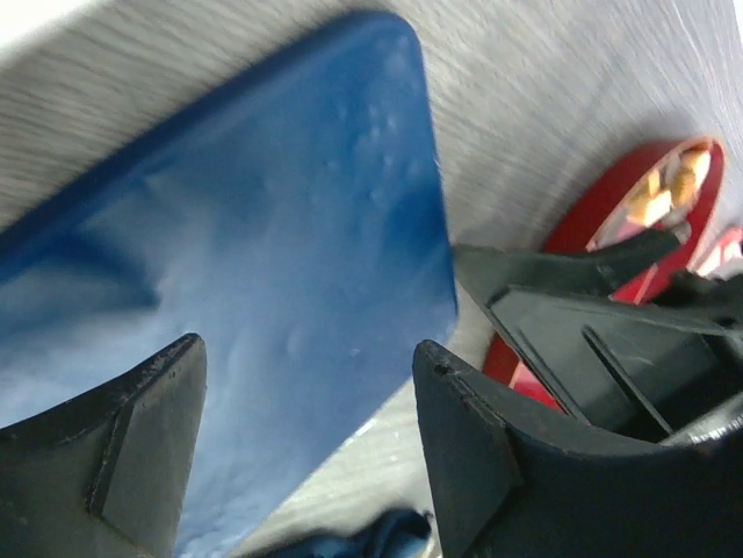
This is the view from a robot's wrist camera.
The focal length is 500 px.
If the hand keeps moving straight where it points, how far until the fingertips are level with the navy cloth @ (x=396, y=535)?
0.8 cm
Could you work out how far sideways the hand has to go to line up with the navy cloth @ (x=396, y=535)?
6.0 cm right
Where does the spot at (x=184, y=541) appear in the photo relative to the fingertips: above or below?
below
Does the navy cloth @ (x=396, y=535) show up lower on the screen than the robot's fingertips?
yes
